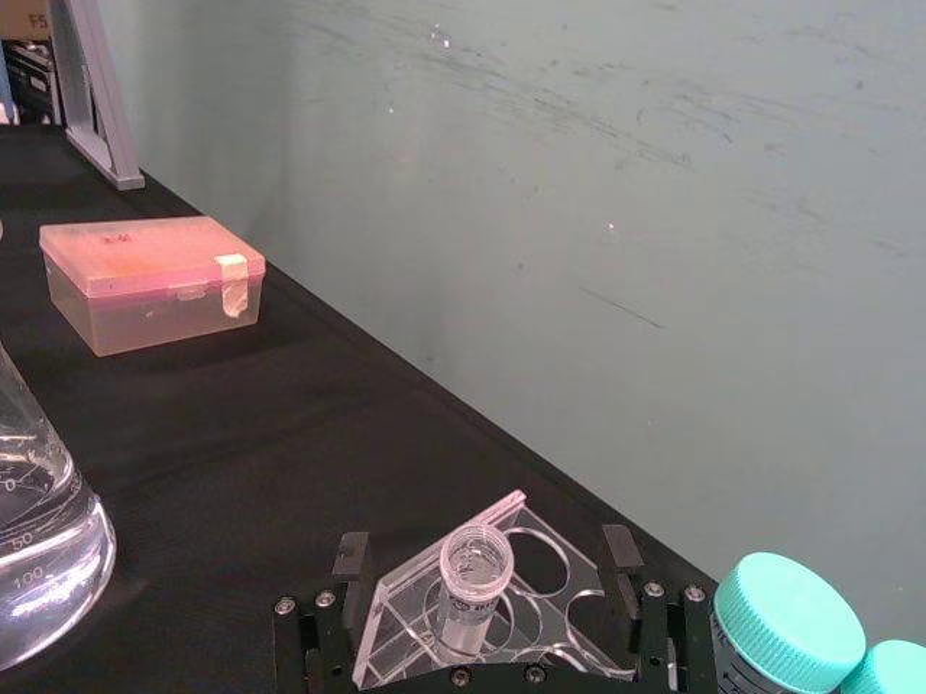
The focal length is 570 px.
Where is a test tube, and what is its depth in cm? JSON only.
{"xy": [478, 557], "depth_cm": 14.4}
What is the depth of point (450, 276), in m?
0.848
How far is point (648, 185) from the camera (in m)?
0.630
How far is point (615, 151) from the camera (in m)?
0.643
